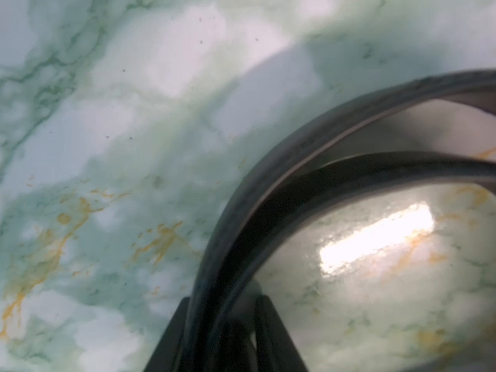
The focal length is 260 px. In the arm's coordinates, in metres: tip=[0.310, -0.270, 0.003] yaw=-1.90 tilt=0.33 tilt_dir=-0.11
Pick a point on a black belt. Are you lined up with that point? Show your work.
Black belt: pixel (193, 369)
Spot straight below the gripper: (217, 312)
Offset right in the picture ≈ -0.006 m
Offset up in the picture ≈ -0.002 m
Picture right, in the arm's axes = (cos(yaw), sin(yaw)) = (cos(-1.90), sin(-1.90)) = (-0.323, -0.946)
Picture up, in the arm's axes = (-sin(yaw), cos(yaw)) = (0.946, -0.323)
Move = offset right × picture right + offset up × picture up = -0.006 × (-0.323, -0.946) + (-0.002) × (0.946, -0.323) = (0.000, 0.006) m
New position = tip + move = (0.310, -0.270) + (0.000, 0.006) = (0.310, -0.264) m
Length of the move = √(0.000² + 0.006²) = 0.006 m
Lined up (within 0.02 m)? 0.006 < 0.02, so yes
